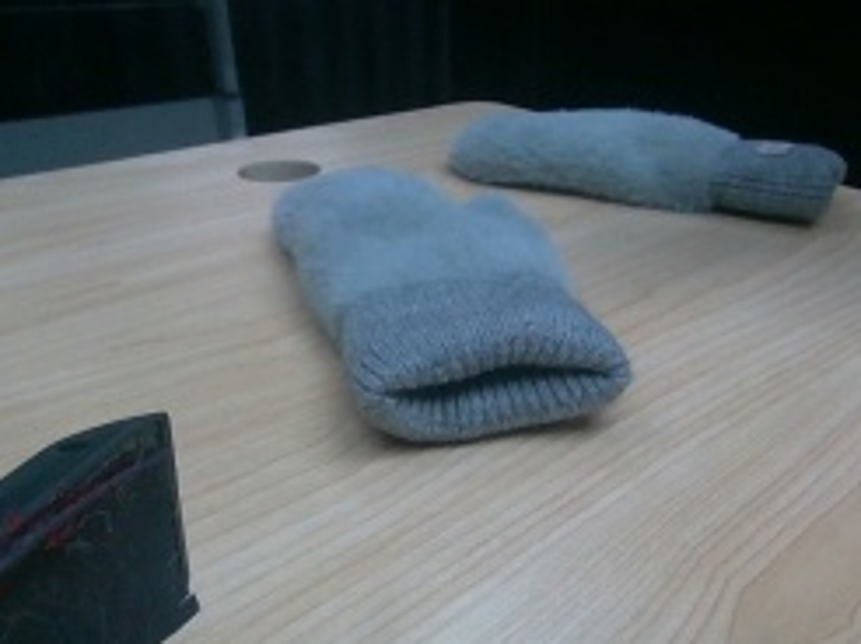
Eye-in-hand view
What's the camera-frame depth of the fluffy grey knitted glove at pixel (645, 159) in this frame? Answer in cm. 41.7 cm.
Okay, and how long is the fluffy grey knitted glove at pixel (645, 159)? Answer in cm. 21.0 cm.
